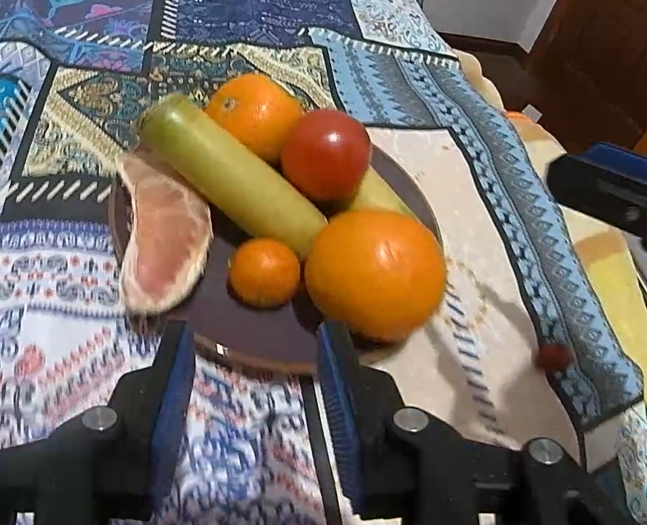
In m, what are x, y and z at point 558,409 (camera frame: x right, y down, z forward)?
(0.152, 0.096, 0.255)

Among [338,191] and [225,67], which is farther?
[225,67]

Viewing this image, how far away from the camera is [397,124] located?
36.8cm

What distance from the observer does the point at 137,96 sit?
302 mm

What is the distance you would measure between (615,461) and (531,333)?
115mm

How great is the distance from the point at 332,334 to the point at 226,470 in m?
0.109

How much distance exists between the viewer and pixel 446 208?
32.2 cm

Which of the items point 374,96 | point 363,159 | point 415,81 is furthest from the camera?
point 415,81

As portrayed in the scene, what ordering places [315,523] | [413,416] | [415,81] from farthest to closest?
1. [415,81]
2. [315,523]
3. [413,416]

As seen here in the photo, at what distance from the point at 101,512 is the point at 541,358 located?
277mm

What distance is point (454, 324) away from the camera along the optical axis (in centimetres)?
26.9

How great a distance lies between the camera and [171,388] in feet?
0.292

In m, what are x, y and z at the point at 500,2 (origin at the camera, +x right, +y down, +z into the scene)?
(0.848, -1.139, 1.726)

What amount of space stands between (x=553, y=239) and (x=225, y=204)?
0.885 feet

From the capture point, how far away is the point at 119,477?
6.4 cm

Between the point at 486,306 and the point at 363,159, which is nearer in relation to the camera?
the point at 363,159

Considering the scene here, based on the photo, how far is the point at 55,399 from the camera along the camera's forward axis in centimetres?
17.1

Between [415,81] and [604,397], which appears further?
[415,81]

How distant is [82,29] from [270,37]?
174 mm

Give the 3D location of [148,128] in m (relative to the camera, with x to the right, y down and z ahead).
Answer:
(-0.085, -0.065, 0.205)

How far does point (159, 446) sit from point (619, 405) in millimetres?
313

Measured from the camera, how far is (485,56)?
1935 mm

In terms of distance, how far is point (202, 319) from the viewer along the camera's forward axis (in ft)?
0.664
